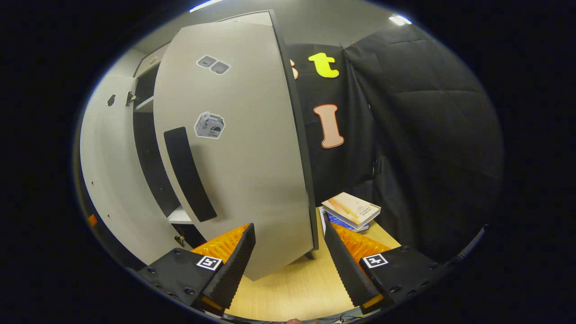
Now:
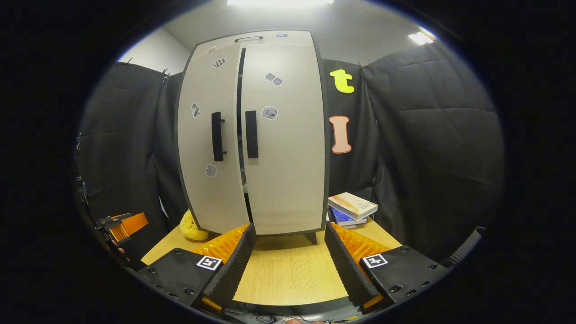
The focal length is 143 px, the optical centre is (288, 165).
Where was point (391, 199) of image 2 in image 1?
[394, 192]
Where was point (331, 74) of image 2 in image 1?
[310, 58]
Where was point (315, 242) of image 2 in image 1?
[311, 257]
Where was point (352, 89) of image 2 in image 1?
[336, 73]
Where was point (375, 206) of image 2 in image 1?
[377, 209]
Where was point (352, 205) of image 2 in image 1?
[350, 211]
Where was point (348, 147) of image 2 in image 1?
[340, 139]
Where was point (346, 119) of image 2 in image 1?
[334, 107]
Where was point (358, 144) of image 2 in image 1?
[351, 135]
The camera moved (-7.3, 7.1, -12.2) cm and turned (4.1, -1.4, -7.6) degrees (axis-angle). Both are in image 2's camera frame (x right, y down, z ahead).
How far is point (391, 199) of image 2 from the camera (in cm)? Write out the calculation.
In image 1: (394, 192)
Lens distortion: too large to triangulate
Depth by eye ~ 85.5 cm
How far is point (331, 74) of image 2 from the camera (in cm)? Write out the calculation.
In image 1: (310, 58)
Lens distortion: too large to triangulate
Depth by eye ~ 89.8 cm
